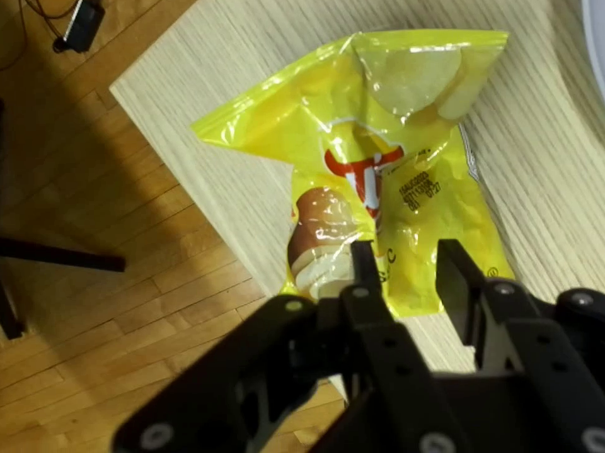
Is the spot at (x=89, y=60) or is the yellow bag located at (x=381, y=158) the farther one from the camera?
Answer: spot at (x=89, y=60)
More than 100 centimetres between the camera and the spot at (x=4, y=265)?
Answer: yes
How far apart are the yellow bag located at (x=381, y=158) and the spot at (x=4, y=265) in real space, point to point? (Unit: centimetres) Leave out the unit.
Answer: 172
